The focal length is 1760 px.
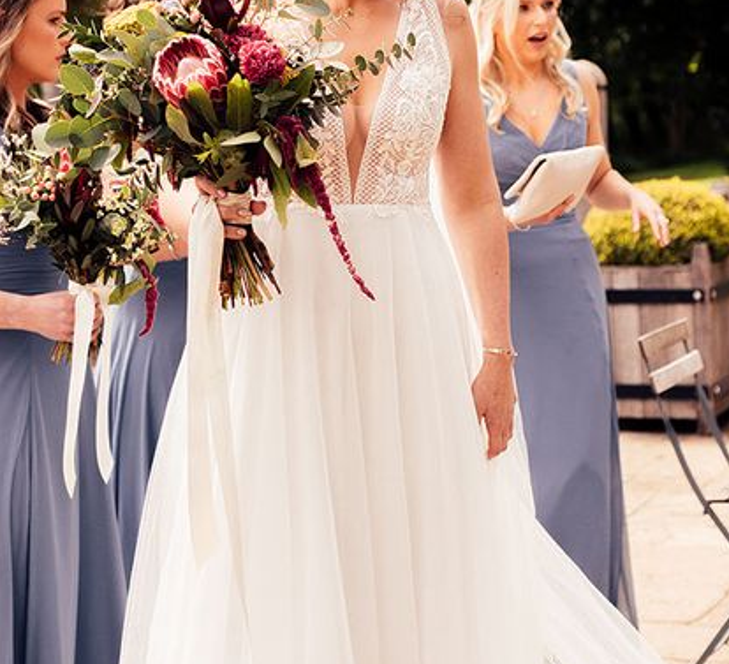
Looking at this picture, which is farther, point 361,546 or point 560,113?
point 560,113

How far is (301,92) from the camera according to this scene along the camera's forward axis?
2910 mm

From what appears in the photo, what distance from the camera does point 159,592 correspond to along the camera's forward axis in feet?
10.8

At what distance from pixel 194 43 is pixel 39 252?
1075 millimetres

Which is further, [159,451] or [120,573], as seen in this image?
[120,573]

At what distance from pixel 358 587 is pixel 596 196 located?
9.43 feet

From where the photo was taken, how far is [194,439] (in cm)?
311

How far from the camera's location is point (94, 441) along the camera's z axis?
14.1 feet

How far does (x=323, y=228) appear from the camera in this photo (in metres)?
3.24

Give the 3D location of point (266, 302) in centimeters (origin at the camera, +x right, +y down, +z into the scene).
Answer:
(-18, -6, 323)

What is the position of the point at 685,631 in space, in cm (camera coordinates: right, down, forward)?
(108, 101, 595)

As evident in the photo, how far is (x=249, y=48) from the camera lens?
9.52 feet

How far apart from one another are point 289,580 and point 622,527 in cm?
249

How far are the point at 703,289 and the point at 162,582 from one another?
628cm

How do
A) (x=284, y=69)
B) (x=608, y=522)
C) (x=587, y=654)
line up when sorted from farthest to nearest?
(x=608, y=522)
(x=587, y=654)
(x=284, y=69)

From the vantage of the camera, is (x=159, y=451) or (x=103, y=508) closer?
(x=159, y=451)

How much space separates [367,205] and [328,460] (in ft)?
1.56

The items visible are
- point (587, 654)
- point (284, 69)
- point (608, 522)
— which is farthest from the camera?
point (608, 522)

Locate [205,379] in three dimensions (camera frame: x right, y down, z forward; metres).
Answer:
(-0.28, 0.08, 3.11)

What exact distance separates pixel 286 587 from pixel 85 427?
52.7 inches

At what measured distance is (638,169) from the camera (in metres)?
34.3

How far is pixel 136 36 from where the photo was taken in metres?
2.98

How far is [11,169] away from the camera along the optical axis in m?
3.53
